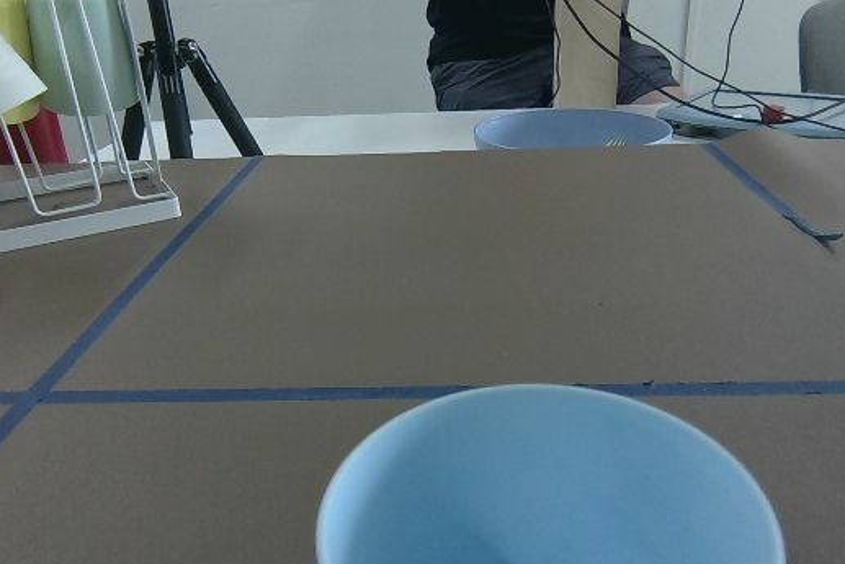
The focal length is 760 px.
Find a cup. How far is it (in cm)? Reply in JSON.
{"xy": [564, 492], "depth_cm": 16.4}
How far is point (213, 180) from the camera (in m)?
0.628
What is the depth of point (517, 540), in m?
0.169
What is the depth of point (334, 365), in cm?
34.9
